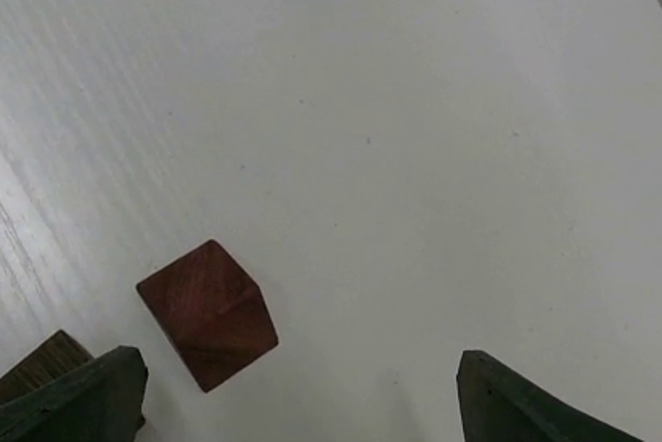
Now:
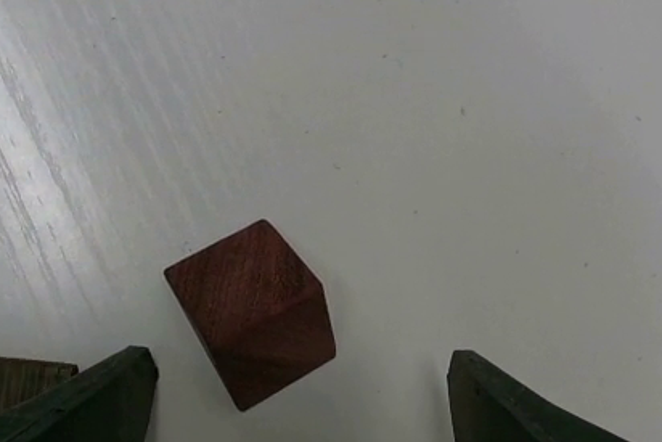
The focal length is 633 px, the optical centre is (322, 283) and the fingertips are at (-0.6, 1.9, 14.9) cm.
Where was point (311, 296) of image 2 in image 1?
[251, 296]
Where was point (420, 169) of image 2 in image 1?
[338, 191]
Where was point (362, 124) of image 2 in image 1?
[287, 158]
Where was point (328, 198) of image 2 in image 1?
[263, 219]
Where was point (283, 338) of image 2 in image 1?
[232, 331]
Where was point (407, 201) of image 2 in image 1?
[328, 217]
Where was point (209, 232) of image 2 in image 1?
[169, 252]
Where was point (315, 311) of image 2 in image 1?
[256, 308]
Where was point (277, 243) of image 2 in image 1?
[223, 257]
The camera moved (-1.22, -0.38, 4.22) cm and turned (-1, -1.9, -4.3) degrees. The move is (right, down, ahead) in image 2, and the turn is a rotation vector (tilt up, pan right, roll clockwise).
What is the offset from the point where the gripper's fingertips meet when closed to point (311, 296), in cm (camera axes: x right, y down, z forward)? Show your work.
Match in image 1: (251, 296)
Lens distortion: small
Without the rotation = (251, 296) rotated by (1, 1.9, 4.3) degrees = (272, 280)
Disparity in x = 272 − 311 = -39 px
Pixels from centre = 272 − 322 = -50 px
Depth = (focal length × move right − pixels from centre × move ahead) ÷ disparity = (633 × (-1.22) − (-50) × 4.22) ÷ (-39) = (-772.26 − (-211)) ÷ (-39) = -561.26 ÷ (-39) = 14.4 cm
Right of the camera = (x − centre x) × depth ÷ focal length = (311 − 322) × 14.4 ÷ 633 = -0.3 cm
Down from the camera = (y − centre y) × depth ÷ focal length = (296 − 283) × 14.4 ÷ 633 = 0.3 cm
Offset = (right, down, depth) − fingertips = (-0.3, 0.3, 14.4) − (-0.6, 1.9, 14.9) = (0.3, -1.6, -0.5) cm
If I closed now, would that point be between the fingertips? maybe
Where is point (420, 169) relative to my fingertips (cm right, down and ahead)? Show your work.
Match in image 1: (338, 191)
Lens distortion: small
Without the rotation = (338, 191) rotated by (1, 1.9, 4.3) degrees = (366, 182)
Disparity in x = 366 − 420 = -54 px
Pixels from centre = 366 − 322 = 44 px
Depth = (focal length × move right − pixels from centre × move ahead) ÷ disparity = (633 × (-1.22) − 44 × 4.22) ÷ (-54) = (-772.26 − 185.68) ÷ (-54) = -957.94 ÷ (-54) = 17.7 cm
Right of the camera = (x − centre x) × depth ÷ focal length = (420 − 322) × 17.7 ÷ 633 = 2.7 cm
Down from the camera = (y − centre y) × depth ÷ focal length = (169 − 283) × 17.7 ÷ 633 = -3.2 cm
Offset = (right, down, depth) − fingertips = (2.7, -3.2, 17.7) − (-0.6, 1.9, 14.9) = (3.3, -5.1, 2.8) cm
If I closed now, would that point be between the fingertips? no
